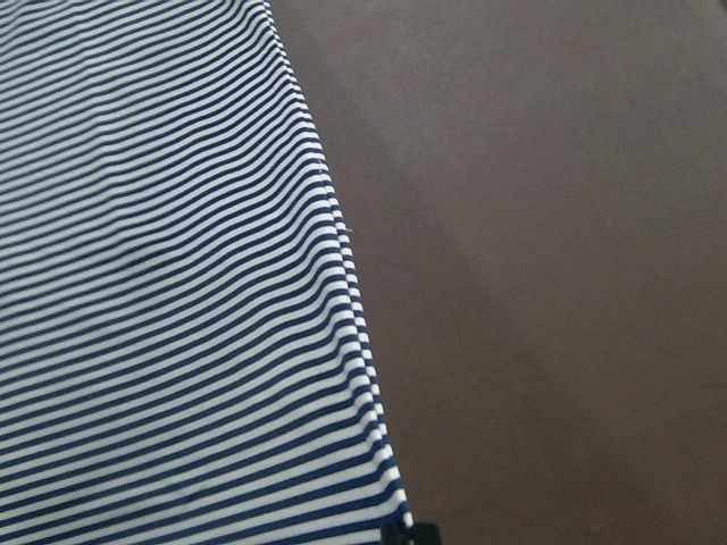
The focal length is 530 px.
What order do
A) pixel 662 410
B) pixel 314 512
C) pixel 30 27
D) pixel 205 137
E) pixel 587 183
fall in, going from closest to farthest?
pixel 314 512
pixel 662 410
pixel 587 183
pixel 205 137
pixel 30 27

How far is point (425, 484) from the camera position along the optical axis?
22.3cm

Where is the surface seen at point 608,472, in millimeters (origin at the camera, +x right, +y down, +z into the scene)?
(100, 83, 215)

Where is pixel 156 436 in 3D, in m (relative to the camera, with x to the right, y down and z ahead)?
(-0.089, 0.071, 0.225)

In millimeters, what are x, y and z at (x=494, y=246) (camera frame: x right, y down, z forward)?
(60, -11, 244)

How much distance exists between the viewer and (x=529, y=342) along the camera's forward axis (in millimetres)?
232

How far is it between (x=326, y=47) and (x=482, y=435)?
21.2 centimetres

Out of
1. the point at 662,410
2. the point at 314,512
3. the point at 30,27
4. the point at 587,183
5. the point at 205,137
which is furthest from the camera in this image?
the point at 30,27

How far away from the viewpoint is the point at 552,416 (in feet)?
0.733

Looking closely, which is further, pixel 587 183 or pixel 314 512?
pixel 587 183

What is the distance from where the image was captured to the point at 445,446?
22.6 centimetres

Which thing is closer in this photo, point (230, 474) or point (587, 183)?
point (230, 474)

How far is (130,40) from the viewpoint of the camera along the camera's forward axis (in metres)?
0.294

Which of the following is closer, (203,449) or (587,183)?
(203,449)

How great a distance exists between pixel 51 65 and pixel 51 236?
0.105 meters

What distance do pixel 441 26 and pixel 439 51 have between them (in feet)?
0.049

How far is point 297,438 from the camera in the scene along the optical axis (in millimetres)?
210

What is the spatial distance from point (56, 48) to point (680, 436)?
370 millimetres

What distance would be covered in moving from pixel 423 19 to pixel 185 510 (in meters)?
0.260

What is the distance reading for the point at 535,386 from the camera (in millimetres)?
227

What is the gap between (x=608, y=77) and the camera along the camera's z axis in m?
0.256

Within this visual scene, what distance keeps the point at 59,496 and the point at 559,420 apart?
21.4cm

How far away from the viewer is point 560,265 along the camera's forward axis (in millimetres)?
238
